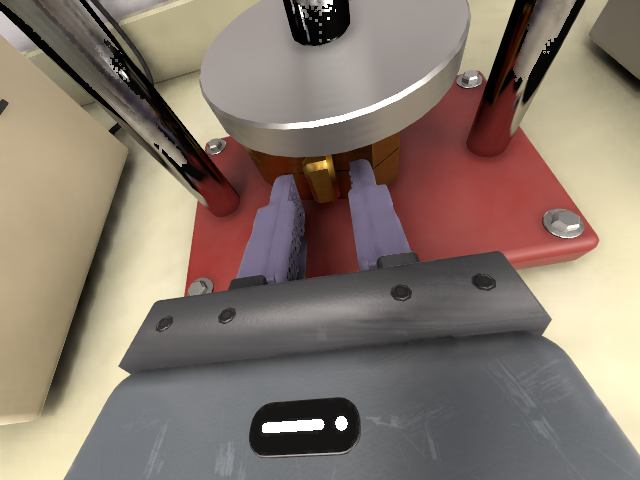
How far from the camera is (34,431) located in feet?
0.58

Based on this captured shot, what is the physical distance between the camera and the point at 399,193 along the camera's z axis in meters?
0.17

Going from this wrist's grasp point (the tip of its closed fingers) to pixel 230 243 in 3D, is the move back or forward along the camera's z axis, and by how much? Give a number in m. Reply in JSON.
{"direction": "forward", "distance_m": 0.030}

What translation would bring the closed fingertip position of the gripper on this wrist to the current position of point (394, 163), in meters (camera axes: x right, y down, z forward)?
(0.042, -0.018, 0.010)

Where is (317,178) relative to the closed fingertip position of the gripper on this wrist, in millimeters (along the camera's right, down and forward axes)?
(-4, -4, -9)

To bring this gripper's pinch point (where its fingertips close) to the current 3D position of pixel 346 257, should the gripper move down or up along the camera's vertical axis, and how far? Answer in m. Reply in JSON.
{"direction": "down", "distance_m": 0.039}

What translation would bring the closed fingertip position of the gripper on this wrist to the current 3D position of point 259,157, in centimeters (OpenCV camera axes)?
(-4.1, -2.3, 1.5)

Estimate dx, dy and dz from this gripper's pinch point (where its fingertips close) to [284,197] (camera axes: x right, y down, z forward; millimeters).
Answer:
(-20, 8, -25)

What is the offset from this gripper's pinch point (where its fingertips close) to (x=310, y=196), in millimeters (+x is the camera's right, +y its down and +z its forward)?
(-10, -1, 29)

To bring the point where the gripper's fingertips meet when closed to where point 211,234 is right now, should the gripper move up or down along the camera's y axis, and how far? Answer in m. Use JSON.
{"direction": "down", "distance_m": 0.025}

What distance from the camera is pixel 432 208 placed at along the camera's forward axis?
0.16m

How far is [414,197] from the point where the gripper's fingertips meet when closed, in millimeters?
59

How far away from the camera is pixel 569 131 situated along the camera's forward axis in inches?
7.63

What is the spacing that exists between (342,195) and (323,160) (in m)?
0.04

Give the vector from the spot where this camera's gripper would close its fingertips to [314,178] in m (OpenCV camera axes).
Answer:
(-0.006, -0.004, -0.009)

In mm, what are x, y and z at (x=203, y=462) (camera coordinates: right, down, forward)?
(-19, 37, 44)

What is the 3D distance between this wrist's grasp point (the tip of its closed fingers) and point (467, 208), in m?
0.09

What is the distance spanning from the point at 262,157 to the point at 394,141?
7.8 cm

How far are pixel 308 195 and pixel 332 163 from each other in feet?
0.15

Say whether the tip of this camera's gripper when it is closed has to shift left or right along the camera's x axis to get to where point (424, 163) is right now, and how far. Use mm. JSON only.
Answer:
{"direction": "right", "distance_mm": 67}
